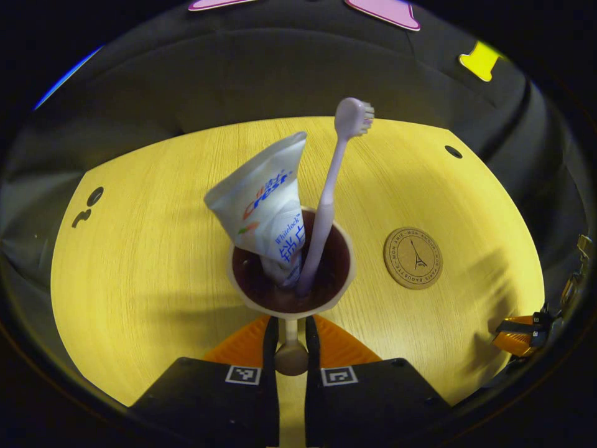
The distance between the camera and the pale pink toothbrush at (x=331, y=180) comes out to 4.4 in.
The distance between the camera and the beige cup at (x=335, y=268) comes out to 5.5 in.
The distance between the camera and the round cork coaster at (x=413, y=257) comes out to 8.9 in.
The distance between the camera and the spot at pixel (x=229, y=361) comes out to 2.8 in.
